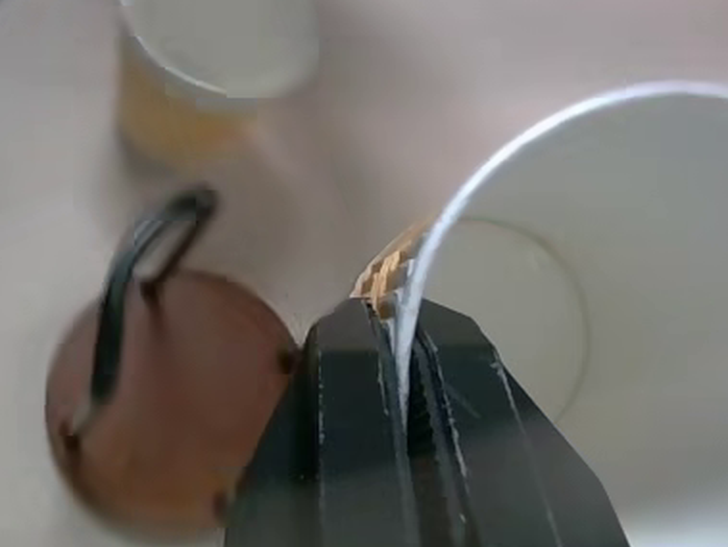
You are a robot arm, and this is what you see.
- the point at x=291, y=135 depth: 35.3 centimetres
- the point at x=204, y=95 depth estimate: 25.9 centimetres
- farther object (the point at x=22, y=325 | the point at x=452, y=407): the point at x=22, y=325
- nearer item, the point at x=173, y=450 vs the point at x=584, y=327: the point at x=584, y=327
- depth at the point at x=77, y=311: 29.1 centimetres
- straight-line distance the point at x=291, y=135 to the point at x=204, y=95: 9.7 centimetres
